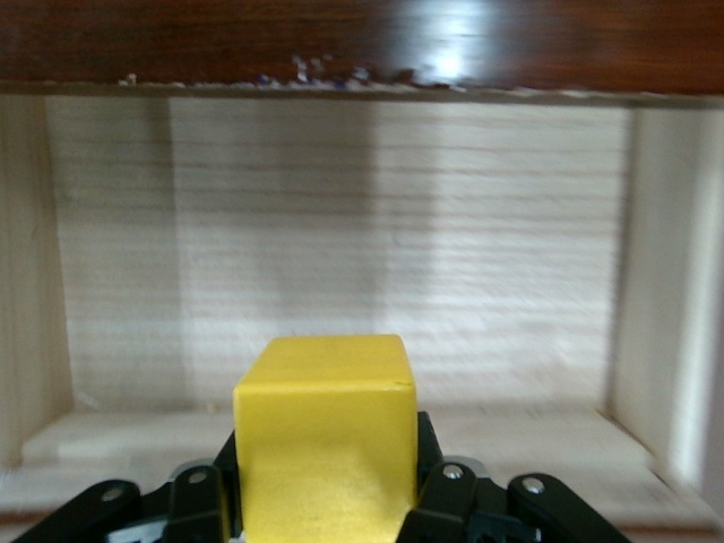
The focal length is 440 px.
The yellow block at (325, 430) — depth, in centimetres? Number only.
12.0
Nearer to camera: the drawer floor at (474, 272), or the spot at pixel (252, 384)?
spot at pixel (252, 384)
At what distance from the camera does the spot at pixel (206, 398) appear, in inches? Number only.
9.5
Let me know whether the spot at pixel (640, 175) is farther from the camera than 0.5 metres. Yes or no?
no
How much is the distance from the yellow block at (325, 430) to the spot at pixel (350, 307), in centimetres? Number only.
11.7
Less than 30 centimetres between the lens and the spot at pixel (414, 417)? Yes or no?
yes
